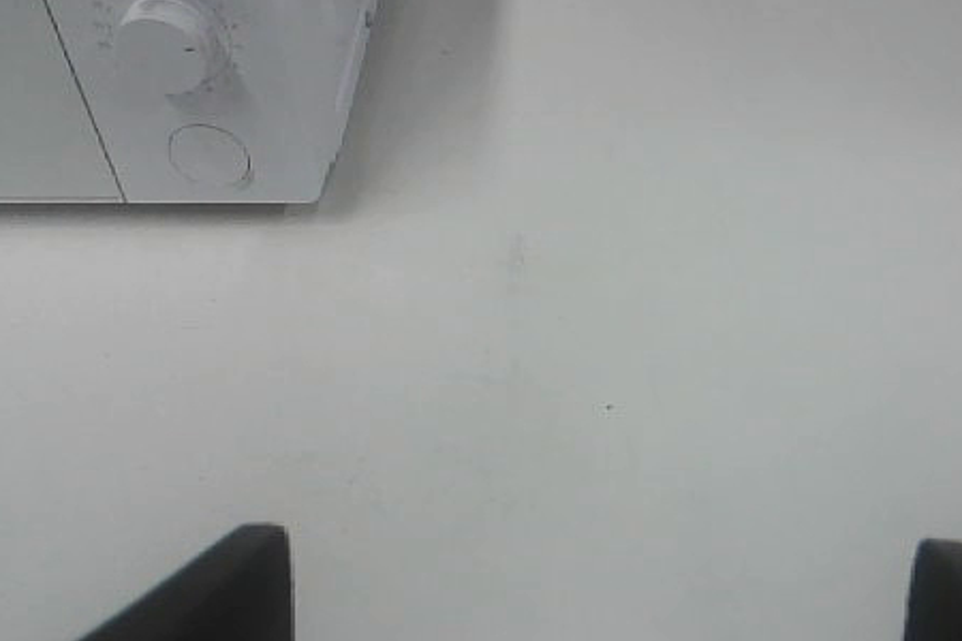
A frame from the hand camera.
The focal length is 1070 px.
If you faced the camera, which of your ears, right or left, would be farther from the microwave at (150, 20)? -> Left
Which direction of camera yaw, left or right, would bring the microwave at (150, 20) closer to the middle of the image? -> Left
